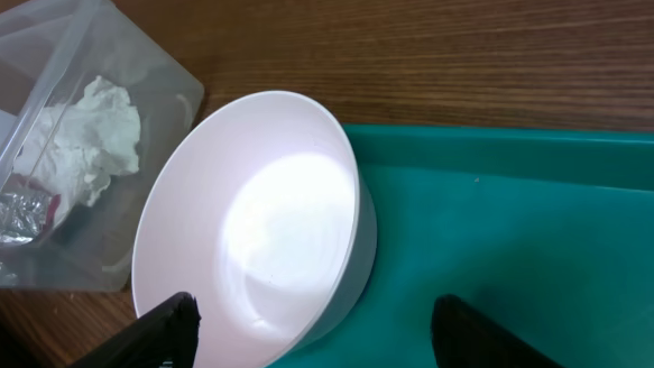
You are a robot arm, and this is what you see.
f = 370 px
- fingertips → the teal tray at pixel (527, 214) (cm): 9.5
